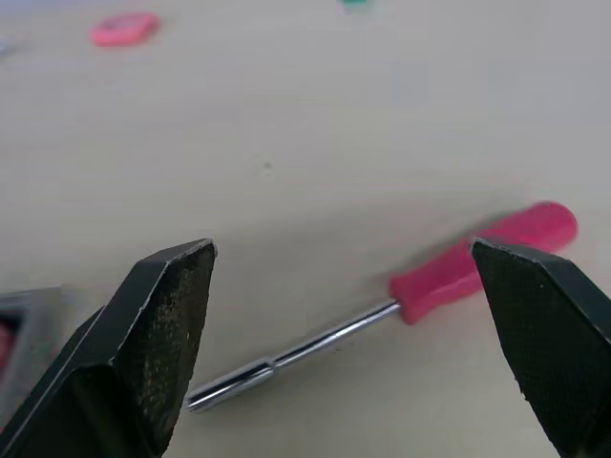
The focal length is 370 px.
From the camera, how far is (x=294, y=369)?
0.473 feet

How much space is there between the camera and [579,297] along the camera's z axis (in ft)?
0.21

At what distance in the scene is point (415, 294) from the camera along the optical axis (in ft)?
0.49

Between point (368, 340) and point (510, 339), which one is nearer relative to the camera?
point (510, 339)

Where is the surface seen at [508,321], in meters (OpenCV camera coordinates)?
(0.046, 0.021, 0.083)

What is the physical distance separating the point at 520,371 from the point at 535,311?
0.050 feet

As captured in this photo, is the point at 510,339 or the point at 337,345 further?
the point at 337,345

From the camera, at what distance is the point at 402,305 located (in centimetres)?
15.2

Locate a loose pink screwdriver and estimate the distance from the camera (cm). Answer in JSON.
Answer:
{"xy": [441, 277], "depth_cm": 14.9}

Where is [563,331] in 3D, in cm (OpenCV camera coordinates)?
(4.5, 1.8, 6.4)

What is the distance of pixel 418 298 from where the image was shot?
14.8 centimetres

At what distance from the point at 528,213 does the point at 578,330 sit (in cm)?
12.3

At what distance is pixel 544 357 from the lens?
0.07 metres

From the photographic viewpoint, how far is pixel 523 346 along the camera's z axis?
77 mm

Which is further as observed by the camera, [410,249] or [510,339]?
[410,249]

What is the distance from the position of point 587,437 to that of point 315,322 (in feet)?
0.35

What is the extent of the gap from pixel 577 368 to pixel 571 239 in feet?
0.39

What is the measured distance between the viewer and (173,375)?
0.230ft
